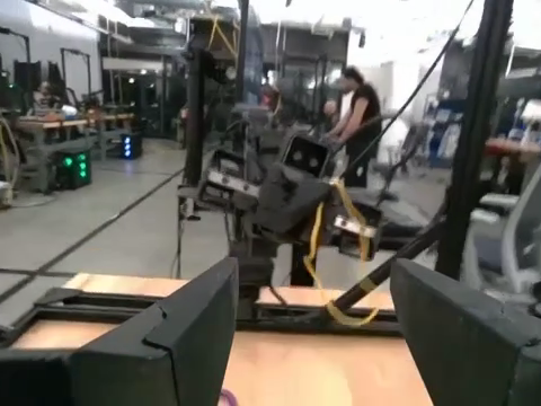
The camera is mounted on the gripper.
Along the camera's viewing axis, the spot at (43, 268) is 2.627 m out.
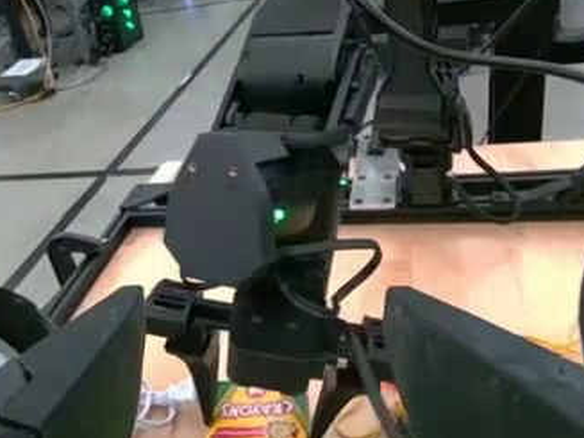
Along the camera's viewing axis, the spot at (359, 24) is 0.337 m out.
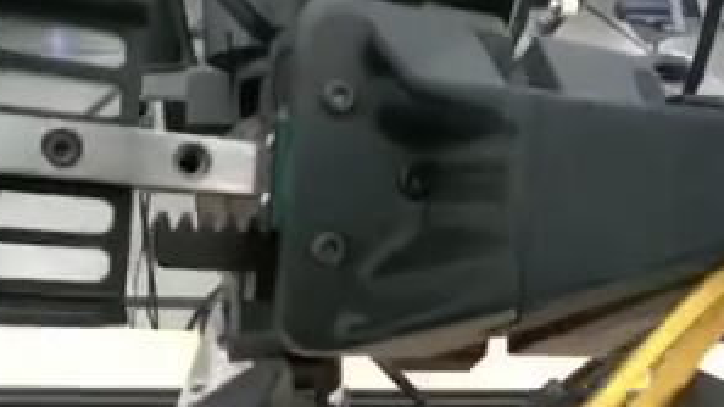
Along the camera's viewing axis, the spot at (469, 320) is 0.114 m out.
